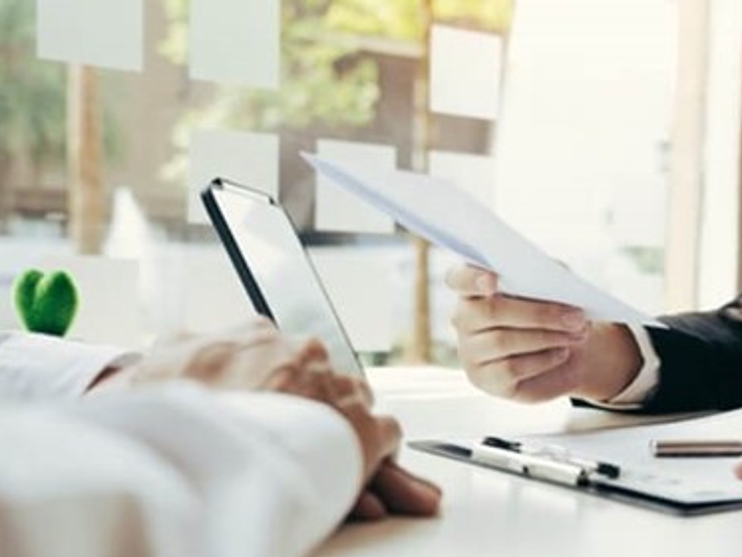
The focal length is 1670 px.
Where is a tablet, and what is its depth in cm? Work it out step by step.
Location: (277, 267)
Opposite edges: (213, 180), (361, 376)
Span in the image = √((361 − 213)² + (376 − 180)²) = 246 px
Physical span ≈ 17.8 cm
Distance from the camera = focal length × physical span / span in the image = 1670 × 17.8 / 246 = 120.8 cm
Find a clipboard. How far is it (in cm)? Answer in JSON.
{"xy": [635, 464], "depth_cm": 103.9}
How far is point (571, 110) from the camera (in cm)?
207.1
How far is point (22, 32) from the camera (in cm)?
152.3
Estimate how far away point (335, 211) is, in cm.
175.3
